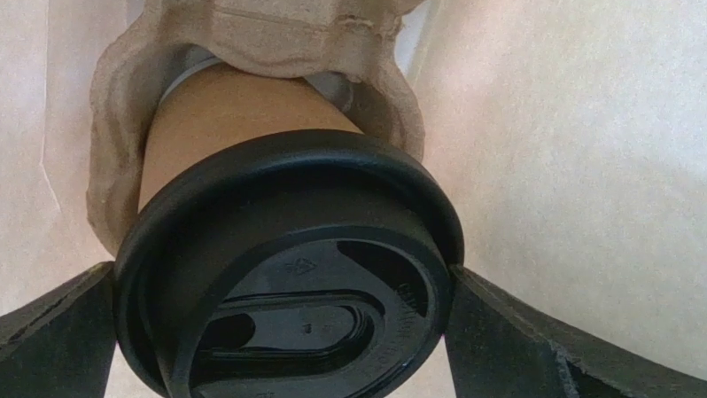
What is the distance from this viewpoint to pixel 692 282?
0.890ft

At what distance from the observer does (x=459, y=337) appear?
0.450 feet

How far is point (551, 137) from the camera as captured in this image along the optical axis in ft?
0.748

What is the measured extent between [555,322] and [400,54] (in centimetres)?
12.4

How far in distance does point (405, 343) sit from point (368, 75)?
7.9 centimetres

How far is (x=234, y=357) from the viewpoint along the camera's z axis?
134 millimetres

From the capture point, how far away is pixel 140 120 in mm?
173

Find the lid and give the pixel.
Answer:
(295,311)

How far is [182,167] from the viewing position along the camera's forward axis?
5.26 inches

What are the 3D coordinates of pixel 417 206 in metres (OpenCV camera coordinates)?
(0.014, 0.002, 0.137)

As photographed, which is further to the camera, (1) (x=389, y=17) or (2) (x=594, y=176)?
(2) (x=594, y=176)

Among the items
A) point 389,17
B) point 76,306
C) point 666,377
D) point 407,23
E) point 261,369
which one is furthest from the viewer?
point 407,23

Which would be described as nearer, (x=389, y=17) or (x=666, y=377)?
(x=666, y=377)

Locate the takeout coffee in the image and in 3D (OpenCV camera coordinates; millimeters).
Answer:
(242, 125), at (-28, -18, 139)

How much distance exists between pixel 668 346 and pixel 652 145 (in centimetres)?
11.6

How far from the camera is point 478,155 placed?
0.231m

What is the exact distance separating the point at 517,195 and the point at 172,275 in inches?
6.32

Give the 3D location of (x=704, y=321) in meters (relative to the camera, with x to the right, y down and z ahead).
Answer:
(0.161, 0.057, 0.285)

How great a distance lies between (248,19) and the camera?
0.159 meters
